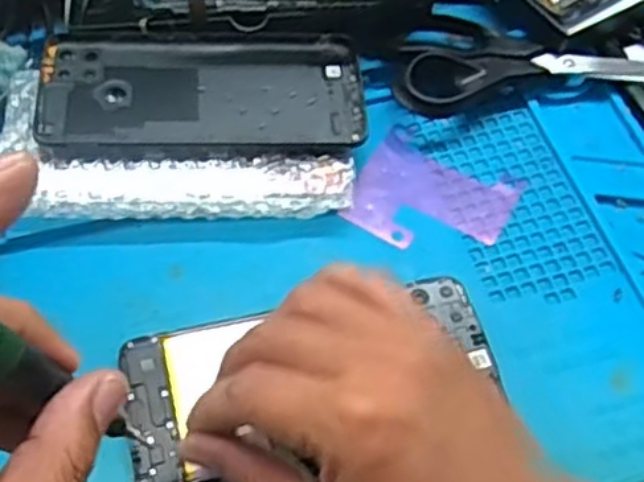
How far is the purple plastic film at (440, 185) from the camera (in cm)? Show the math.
Edges: (359, 172), (501, 234)
Real size ≈ 7.8 cm
Apparent size = √((501 − 359)² + (234 − 172)²) = 155 px
Focal length ≈ 830 px
Depth = focal length × real size ÷ apparent size = 830 × 7.8 ÷ 155 = 41.8 cm
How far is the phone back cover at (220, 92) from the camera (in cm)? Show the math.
Edges: (37, 98), (364, 98)
Real size ≈ 16.9 cm
Apparent size = 364 − 37 = 327 px
Depth = focal length × real size ÷ apparent size = 830 × 16.9 ÷ 327 = 42.9 cm
